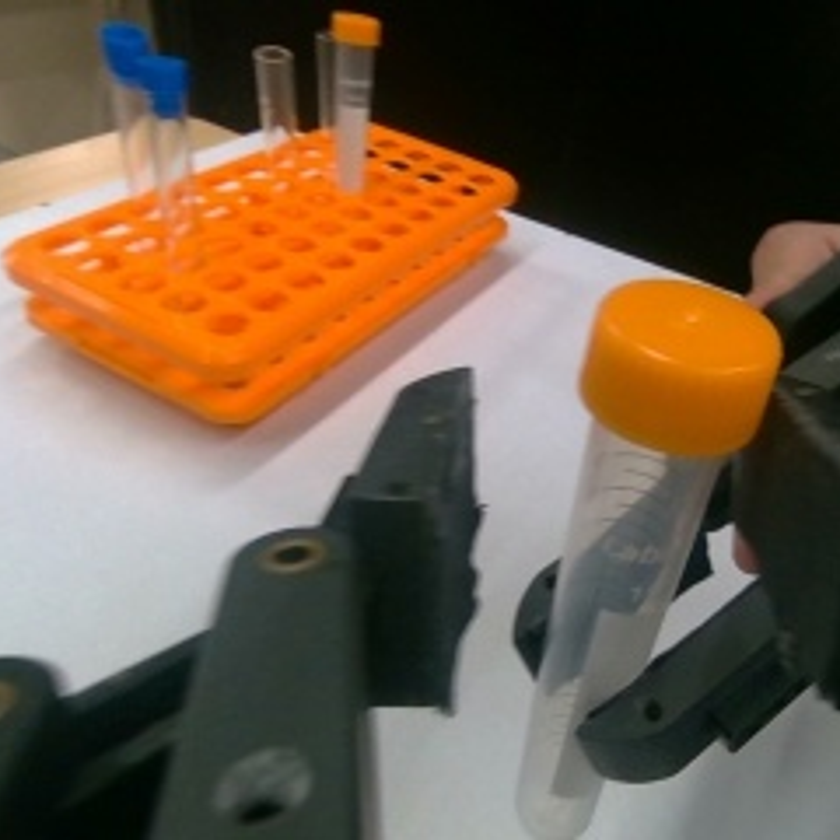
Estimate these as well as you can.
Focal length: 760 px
| breadth of the orange cap at (684, 355) (inches) | 0.7 |
| the orange rack at (316, 260) distance from viewpoint (inches) | 13.4 |
| the orange cap at (684, 355) distance to camera (inches) | 2.8 |
